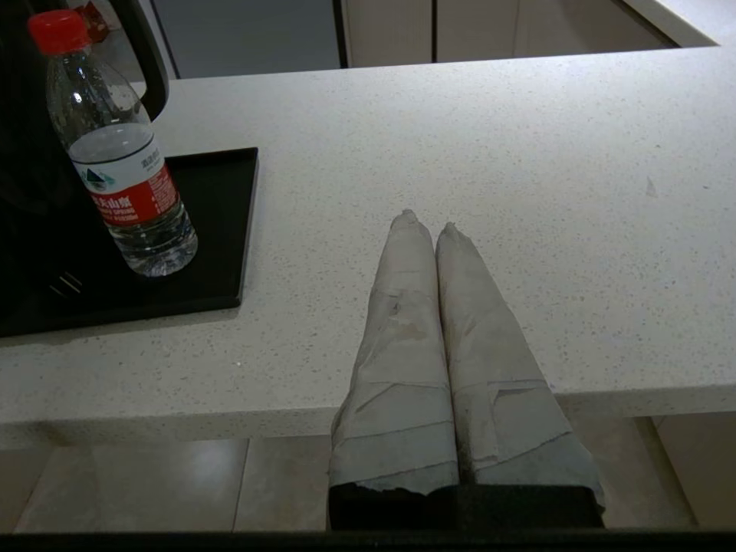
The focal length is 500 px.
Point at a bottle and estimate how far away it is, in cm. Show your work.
Position in the image: (97, 112)
Opposite edges: (72, 160), (149, 119)
Size in the image = √((149 - 72)² + (160 - 119)²) = 87 px
True size ≈ 6.4 cm
Distance = focal length · true size / size in the image = 500 · 6.4 / 87 = 36.8 cm
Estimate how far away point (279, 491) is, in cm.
116.0
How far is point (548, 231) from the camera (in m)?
0.47
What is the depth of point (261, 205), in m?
0.52
